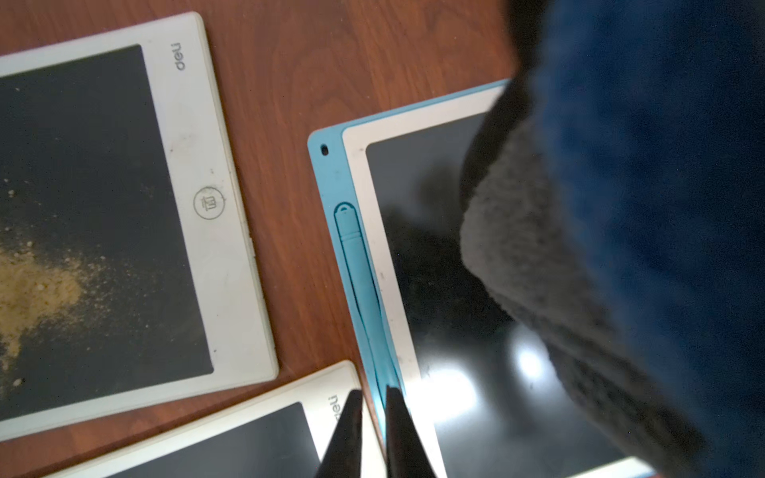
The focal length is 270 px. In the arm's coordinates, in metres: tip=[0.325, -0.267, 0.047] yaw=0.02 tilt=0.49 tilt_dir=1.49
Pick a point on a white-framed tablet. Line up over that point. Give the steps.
White-framed tablet: at (267, 437)
Going straight down, the gripper lands at: (373, 363)
Gap right in the image ≈ -0.050 m
Gap up in the image ≈ -0.032 m
Image right, in the arm's axes = (cos(yaw), sin(yaw)) = (cos(0.02), sin(0.02)) = (1.000, 0.020)
Image up, in the arm's axes = (-sin(yaw), cos(yaw)) = (-0.020, 1.000)
Move = gap right * image right + gap up * image up = -0.050 * (1.000, 0.020) + (-0.032) * (-0.020, 1.000) = (-0.049, -0.033) m
Target = tip + move = (0.325, -0.267) + (-0.049, -0.033) = (0.276, -0.300) m
Distance to move = sqrt((-0.049)^2 + (-0.033)^2) = 0.059 m
Lined up before moving (within 0.02 m)? 0.059 >= 0.02, so no
